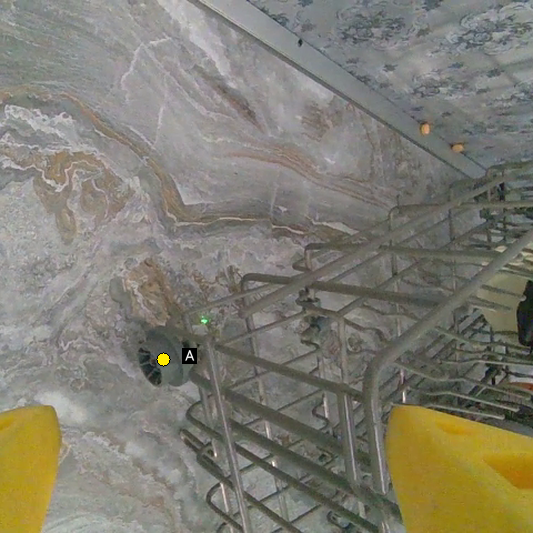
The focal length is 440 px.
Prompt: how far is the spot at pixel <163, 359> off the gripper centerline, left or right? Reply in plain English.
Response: Looks like 31 mm to the left.

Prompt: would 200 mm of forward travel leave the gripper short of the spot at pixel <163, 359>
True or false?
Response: false

